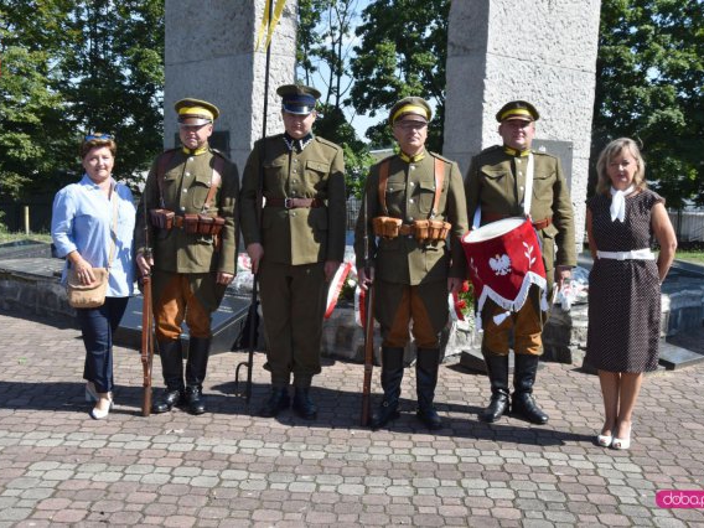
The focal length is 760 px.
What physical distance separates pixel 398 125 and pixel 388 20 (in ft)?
68.2

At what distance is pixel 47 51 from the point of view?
25.0 metres

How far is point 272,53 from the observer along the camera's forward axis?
21.7 feet

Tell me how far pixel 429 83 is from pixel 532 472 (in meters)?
21.3

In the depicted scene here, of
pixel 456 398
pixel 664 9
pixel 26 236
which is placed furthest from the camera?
pixel 664 9

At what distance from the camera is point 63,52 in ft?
84.6

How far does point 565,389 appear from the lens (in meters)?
5.26

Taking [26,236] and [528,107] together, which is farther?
[26,236]

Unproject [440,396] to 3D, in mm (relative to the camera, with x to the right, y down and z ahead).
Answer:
(585, 872, 5003)

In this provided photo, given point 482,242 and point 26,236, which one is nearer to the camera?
point 482,242

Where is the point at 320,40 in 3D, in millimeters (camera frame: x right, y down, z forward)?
(-1057, -7471, 25240)

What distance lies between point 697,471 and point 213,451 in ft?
7.95

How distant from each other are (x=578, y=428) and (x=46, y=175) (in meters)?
24.6

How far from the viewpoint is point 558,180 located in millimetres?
4464

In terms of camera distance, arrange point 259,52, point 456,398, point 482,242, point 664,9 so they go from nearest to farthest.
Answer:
point 482,242
point 456,398
point 259,52
point 664,9

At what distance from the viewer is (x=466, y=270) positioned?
14.2ft

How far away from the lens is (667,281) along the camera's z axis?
27.9 feet

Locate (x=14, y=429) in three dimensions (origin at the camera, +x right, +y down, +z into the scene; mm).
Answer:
(-1855, 909, 4131)

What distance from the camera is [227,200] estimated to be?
14.4 feet

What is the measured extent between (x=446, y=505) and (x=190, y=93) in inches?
207

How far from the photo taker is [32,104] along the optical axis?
23263 millimetres

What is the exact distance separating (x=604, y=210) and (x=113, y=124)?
81.4 ft

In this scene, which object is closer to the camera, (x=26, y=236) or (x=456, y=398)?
(x=456, y=398)
